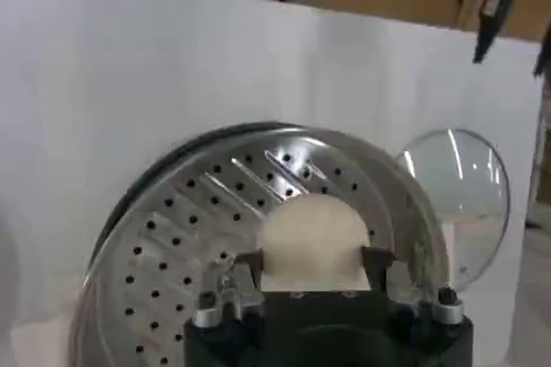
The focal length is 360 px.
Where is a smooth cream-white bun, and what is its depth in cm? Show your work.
Pixel: (313, 241)
Opposite edges: (257, 243), (370, 243)
Span in pixels = 370 - 257 = 113 px
Real span ~ 6.5 cm
Depth = focal length * real span / span in pixels = 360 * 6.5 / 113 = 20.7 cm
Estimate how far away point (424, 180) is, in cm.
56.6
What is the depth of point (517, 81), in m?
0.611
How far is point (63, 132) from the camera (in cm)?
38.4
